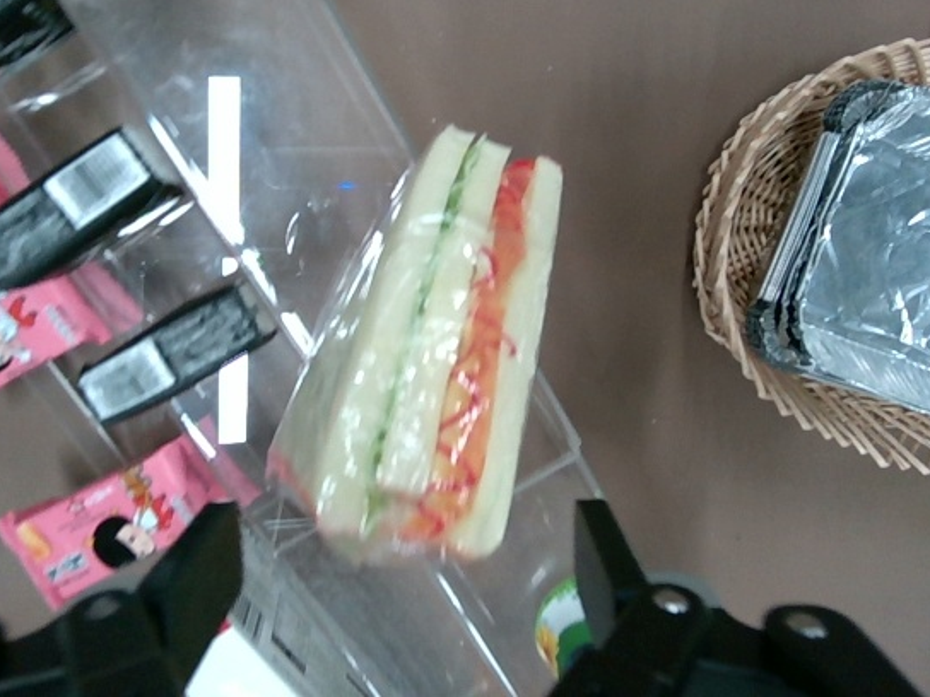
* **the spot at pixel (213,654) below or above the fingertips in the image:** below
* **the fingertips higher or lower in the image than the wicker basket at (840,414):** lower
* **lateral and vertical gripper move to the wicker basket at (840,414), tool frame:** 9 inches right, then 2 inches down
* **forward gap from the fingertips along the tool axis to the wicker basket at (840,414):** 9 inches
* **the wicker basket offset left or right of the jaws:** 9 inches right
